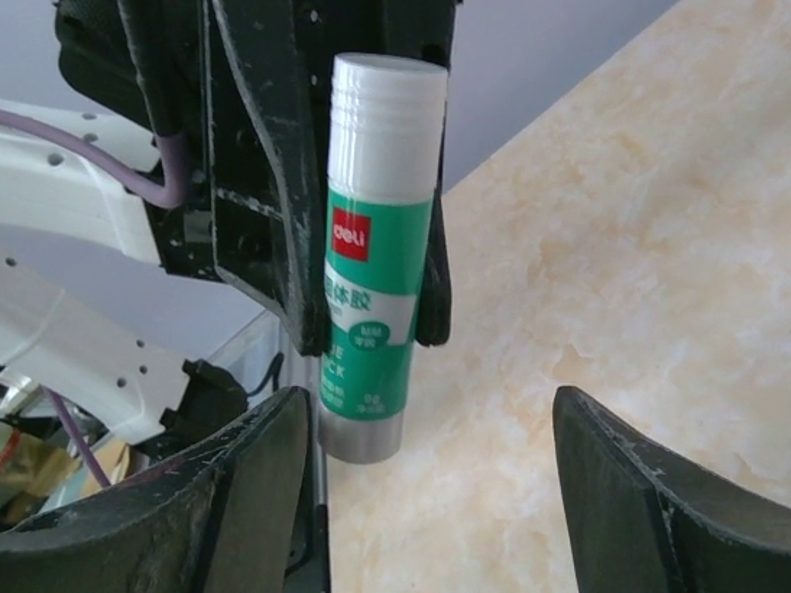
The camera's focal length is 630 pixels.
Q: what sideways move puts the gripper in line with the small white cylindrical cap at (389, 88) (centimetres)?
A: 0.5 cm left
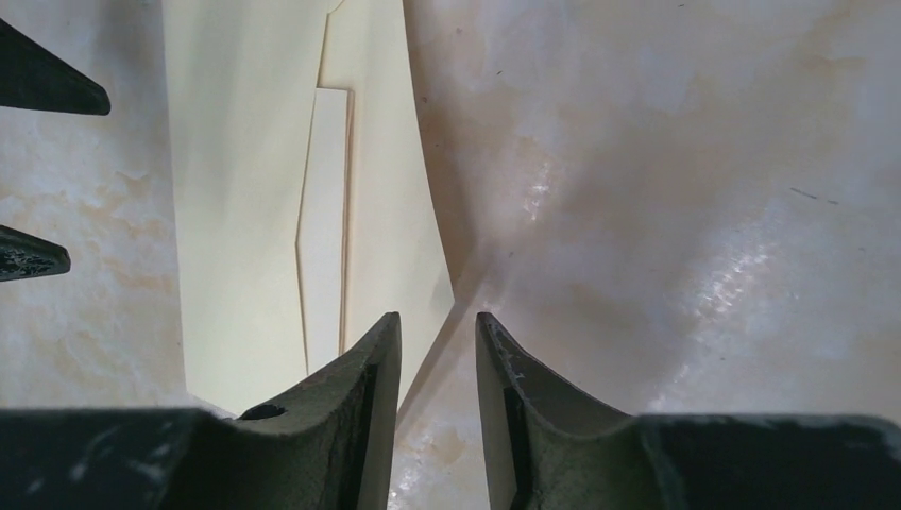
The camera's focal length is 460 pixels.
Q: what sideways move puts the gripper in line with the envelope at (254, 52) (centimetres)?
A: 8.1 cm left
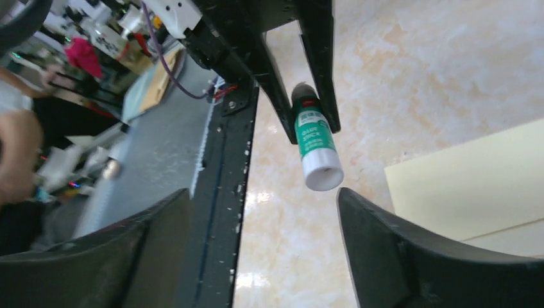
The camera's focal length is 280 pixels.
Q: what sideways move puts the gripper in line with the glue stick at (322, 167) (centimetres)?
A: 2.7 cm right
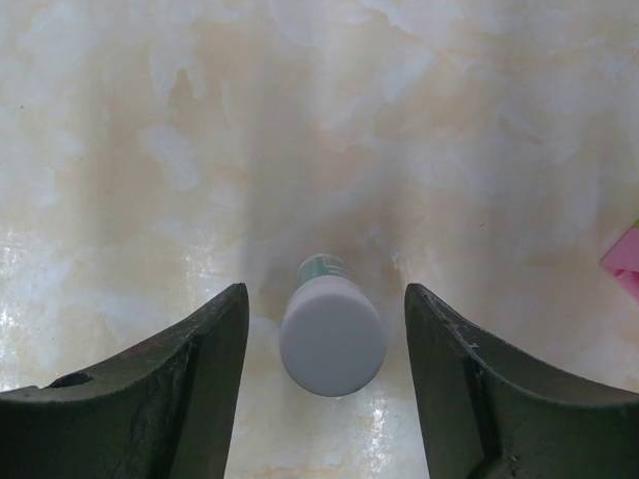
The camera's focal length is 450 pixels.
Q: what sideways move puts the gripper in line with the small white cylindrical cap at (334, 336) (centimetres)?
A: 0.3 cm right
